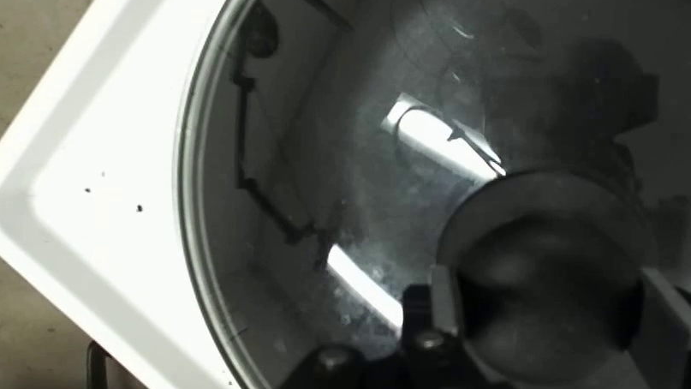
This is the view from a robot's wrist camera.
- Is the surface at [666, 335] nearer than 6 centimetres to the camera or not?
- No.
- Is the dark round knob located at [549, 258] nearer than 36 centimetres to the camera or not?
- Yes.
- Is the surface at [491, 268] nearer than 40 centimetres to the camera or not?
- Yes.
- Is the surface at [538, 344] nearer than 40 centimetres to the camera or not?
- Yes.
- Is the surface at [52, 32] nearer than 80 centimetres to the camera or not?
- No.
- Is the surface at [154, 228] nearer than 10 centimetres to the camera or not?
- No.
